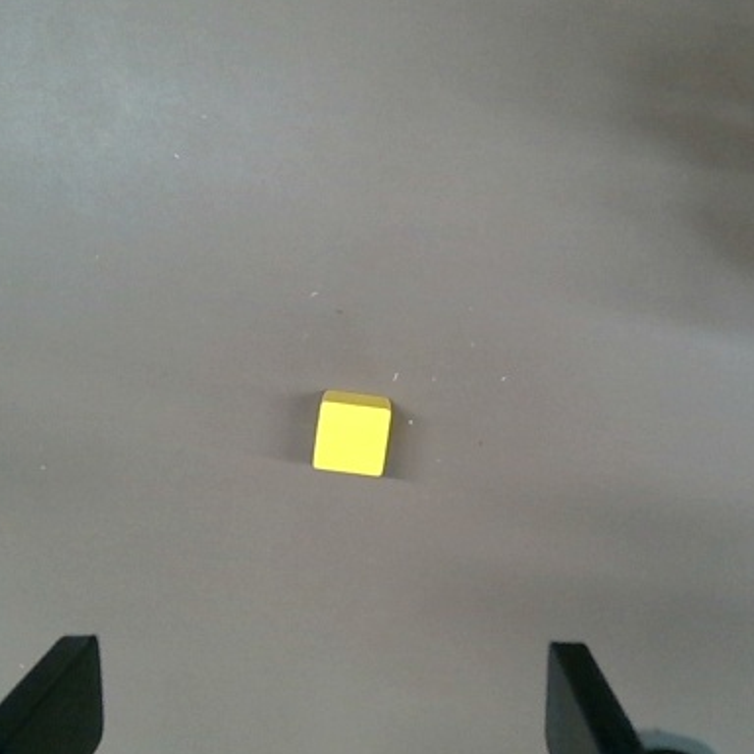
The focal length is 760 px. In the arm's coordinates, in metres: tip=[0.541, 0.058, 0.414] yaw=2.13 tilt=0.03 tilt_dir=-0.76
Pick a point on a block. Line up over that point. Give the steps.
Block: pixel (352, 429)
Spot straight below the gripper: (376, 400)
Error right in the picture ≈ -0.016 m
Error up in the picture ≈ -0.018 m
Picture right, in the arm's axes = (cos(yaw), sin(yaw)) = (cos(2.13), sin(2.13)) = (-0.531, 0.848)
Picture up, in the arm's axes = (-sin(yaw), cos(yaw)) = (-0.848, -0.531)
Move = error right × picture right + error up × picture up = -0.016 × (-0.531, 0.848) + (-0.018) × (-0.848, -0.531) = (0.024, -0.004) m
Goal = tip + move = (0.541, 0.058) + (0.024, -0.004) = (0.565, 0.054) m
Distance to move = √(0.024² + (-0.004)²) = 0.024 m
Lined up before moving (within 0.02 m)? 0.024 ≥ 0.02, so no
